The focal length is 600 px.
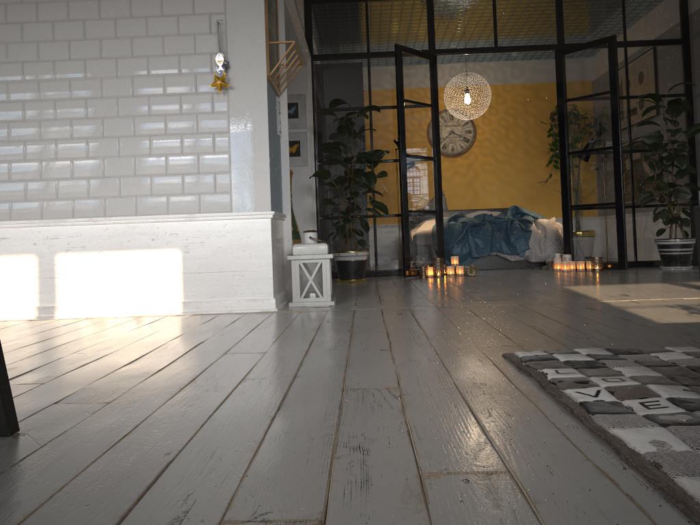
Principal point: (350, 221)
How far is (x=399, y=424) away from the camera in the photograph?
136cm

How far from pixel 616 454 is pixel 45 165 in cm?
350

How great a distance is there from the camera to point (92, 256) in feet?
11.9

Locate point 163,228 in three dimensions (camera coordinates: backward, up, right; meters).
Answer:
(-3.63, -0.05, -1.12)

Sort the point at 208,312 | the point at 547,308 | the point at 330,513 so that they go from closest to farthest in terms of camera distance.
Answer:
1. the point at 330,513
2. the point at 547,308
3. the point at 208,312

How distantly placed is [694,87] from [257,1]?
4919 mm

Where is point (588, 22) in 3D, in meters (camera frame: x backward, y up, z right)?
(-6.39, 2.10, 2.52)

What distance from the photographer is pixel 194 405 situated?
1579 mm

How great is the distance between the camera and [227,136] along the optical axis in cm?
362

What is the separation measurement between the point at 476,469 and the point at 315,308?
2.60 meters

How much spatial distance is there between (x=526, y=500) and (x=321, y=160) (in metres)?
5.61

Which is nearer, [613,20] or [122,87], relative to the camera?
[122,87]

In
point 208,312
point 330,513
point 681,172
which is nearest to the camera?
point 330,513

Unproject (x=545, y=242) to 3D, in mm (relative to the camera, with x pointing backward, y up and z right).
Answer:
(-6712, -235, 2173)

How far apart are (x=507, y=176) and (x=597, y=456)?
26.8 ft

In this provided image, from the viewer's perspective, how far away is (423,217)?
20.2 ft

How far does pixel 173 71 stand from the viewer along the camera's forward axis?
11.9 ft

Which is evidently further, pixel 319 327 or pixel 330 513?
pixel 319 327

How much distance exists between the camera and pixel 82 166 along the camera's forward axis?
3629 millimetres

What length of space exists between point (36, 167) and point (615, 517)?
3.65 meters

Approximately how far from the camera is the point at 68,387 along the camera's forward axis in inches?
72.1

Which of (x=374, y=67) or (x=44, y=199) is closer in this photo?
(x=44, y=199)

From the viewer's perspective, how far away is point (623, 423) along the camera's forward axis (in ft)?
4.01
